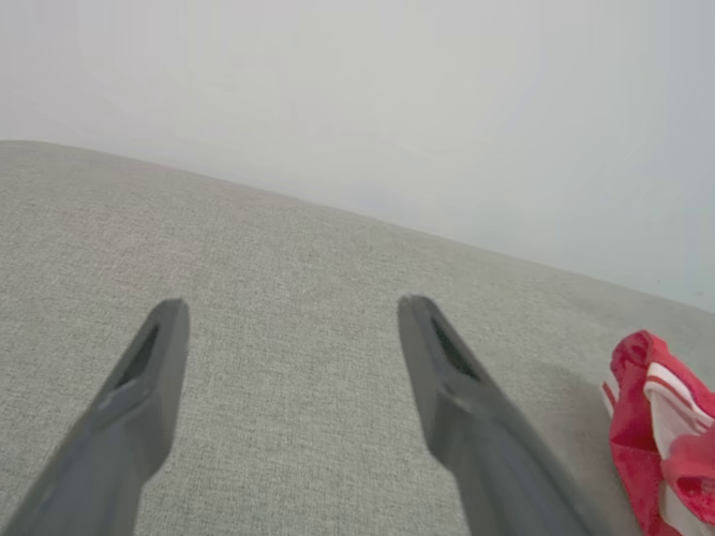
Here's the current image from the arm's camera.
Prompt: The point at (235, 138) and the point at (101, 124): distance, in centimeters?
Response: About 16.8 centimeters, straight-line.

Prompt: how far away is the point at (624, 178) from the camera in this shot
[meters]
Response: 0.698 meters or so.

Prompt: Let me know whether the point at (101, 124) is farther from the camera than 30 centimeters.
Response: Yes

